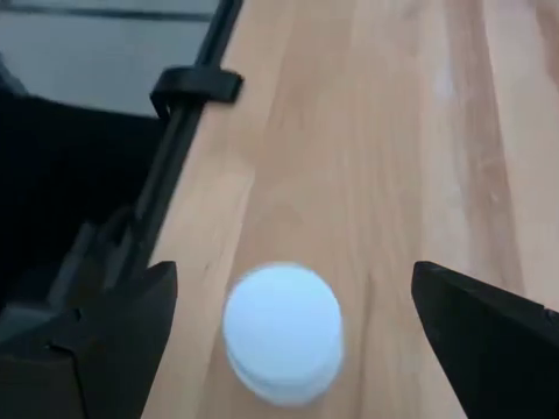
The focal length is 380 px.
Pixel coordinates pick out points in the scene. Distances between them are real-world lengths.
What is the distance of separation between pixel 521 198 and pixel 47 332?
0.744ft

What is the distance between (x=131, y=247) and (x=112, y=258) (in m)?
0.011

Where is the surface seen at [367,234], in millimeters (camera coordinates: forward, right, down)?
(201, 46, 13)

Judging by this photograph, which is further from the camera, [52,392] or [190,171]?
[190,171]

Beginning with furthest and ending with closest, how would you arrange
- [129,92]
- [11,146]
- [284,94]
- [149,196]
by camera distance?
[129,92] > [11,146] > [284,94] > [149,196]

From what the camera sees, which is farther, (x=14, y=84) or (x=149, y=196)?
(x=14, y=84)

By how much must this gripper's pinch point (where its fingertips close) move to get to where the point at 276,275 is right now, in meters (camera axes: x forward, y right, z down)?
(0.006, -0.004, 0.001)

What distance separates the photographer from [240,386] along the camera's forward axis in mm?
166

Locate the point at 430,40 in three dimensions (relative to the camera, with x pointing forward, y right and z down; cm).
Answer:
(27.5, 10.8, -12.2)

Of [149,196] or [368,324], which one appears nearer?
[368,324]

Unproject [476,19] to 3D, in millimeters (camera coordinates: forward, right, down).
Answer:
(285, 146, -141)

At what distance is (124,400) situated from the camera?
2.82 inches

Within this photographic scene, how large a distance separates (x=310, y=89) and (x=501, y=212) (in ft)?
0.450

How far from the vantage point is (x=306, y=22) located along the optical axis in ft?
0.952

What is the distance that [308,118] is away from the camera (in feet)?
0.791

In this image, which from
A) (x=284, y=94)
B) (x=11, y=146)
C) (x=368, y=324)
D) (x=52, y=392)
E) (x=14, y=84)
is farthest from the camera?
(x=14, y=84)

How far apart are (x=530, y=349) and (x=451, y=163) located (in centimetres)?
17.1

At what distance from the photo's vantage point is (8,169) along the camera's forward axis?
0.407m

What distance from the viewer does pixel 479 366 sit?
80 mm

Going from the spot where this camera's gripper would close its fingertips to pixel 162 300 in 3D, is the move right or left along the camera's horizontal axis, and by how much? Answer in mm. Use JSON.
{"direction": "left", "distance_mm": 32}

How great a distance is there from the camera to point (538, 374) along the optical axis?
66mm

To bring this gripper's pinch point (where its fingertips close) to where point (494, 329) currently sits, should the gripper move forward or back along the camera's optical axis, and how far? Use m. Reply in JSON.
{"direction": "back", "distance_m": 0.034}

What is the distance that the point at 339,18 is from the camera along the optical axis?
29.3cm

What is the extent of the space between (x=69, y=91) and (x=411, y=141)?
4.486 ft

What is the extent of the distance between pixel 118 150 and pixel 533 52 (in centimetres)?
41.1

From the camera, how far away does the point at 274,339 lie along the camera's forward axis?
0.106 m

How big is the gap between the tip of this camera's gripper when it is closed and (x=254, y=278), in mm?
12
